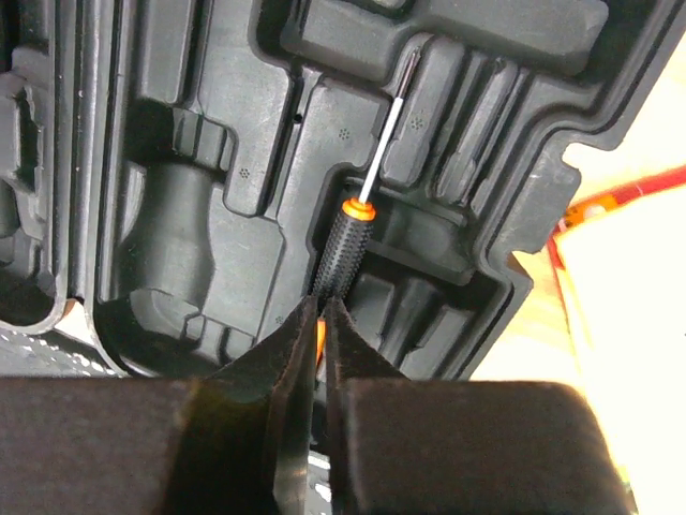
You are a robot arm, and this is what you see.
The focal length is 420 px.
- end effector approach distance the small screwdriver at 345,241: 7 millimeters.
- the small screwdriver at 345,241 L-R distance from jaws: Right by 8 millimeters.
